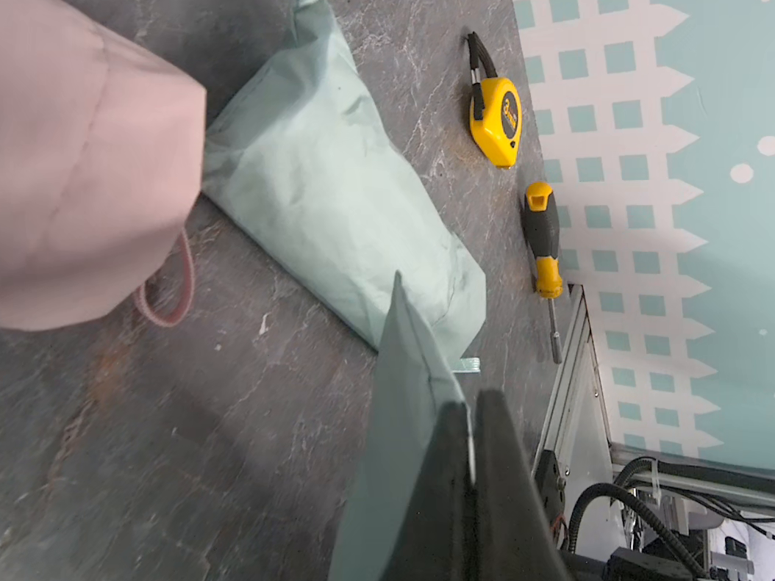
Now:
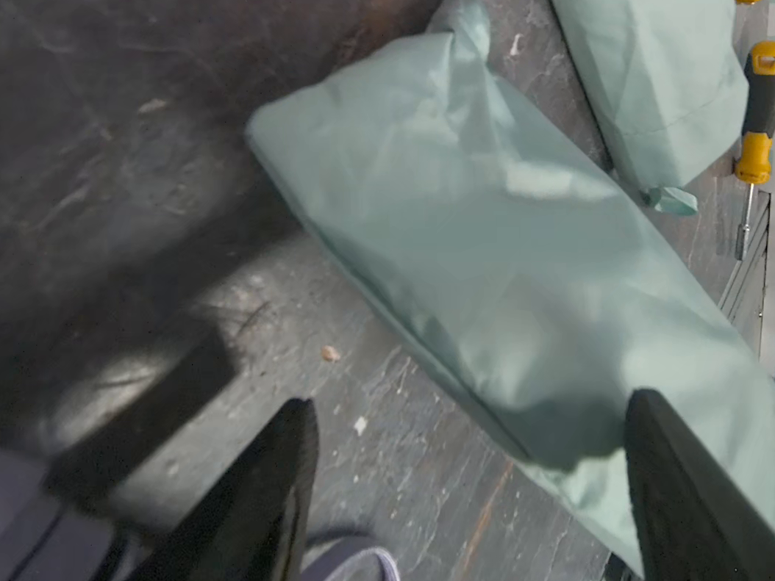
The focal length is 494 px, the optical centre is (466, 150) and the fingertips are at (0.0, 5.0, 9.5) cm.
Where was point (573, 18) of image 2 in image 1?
[312, 290]
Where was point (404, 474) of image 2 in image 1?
out of view
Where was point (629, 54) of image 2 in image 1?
[364, 305]
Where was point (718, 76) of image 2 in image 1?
[447, 291]
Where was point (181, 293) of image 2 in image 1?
out of view
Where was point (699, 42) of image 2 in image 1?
[421, 277]
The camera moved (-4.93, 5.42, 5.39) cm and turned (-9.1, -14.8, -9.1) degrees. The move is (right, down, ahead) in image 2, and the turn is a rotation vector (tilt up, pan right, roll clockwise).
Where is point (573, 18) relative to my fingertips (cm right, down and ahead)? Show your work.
In image 1: (312, 290)
Lens distortion: small, but non-square pixels can throw off triangulation
Estimated depth ≈ 16.4 cm
Right of the camera ≈ 3.5 cm
Down from the camera ≈ -4.1 cm
From the fingertips = (right, down, depth) - fingertips = (3.5, -4.1, 16.4) - (0.0, 5.0, 9.5) = (3.5, -9.1, 6.9) cm
Is that point where the fingertips would close? no
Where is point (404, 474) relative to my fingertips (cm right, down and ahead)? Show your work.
In image 1: out of view, so can't triangulate
Estimated depth ≈ 14.8 cm
Right of the camera ≈ -1.9 cm
Down from the camera ≈ 9.1 cm
From the fingertips = (right, down, depth) - fingertips = (-1.9, 9.1, 14.8) - (0.0, 5.0, 9.5) = (-1.9, 4.1, 5.3) cm
Is that point where the fingertips would close? no
